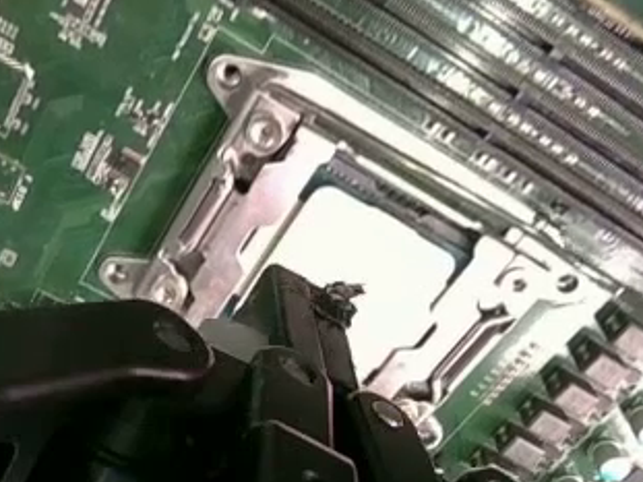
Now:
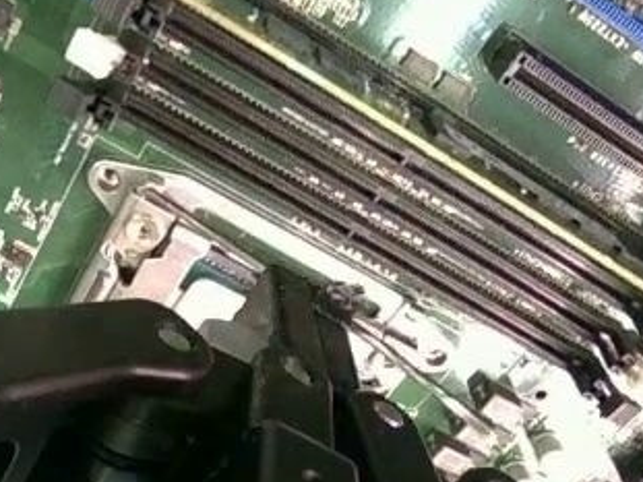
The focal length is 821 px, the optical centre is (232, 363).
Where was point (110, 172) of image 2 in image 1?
[231, 69]
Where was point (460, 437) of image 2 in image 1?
[587, 375]
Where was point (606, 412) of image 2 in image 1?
out of view
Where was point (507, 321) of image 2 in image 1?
out of view
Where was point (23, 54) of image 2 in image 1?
out of view
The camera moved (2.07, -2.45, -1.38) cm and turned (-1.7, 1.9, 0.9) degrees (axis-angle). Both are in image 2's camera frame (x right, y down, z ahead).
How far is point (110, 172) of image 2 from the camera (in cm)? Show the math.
Same point in image 1: (231, 69)
Lens distortion: small
Corrected for the turn = (231, 69) rotated by (1.7, -1.9, -0.9) degrees = (199, 41)
Parallax in y = 41 - 172 = -131 px
Pixels from centre = 41 - 363 = -322 px
Depth = (focal length × move down - pixels from centre × move ahead) / parallax = (821 × (-2.45) - (-322) × (-1.38)) / (-131) = (-2011.45 - 444.36) / (-131) = -2455.81 / (-131) = 18.7 cm
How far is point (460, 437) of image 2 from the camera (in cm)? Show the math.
Same point in image 1: (587, 375)
Lens distortion: small
Corrected for the turn = (587, 375) rotated by (1.7, -1.9, -0.9) degrees = (555, 345)
Parallax in x = 555 - 460 = 95 px
Pixels from centre = 555 - 232 = 323 px
Depth = (focal length × move right - pixels from centre × move ahead) / parallax = (821 × 2.07 - 323 × (-1.38)) / 95 = (1699.47 - (-445.74)) / 95 = 2145.21 / 95 = 22.6 cm
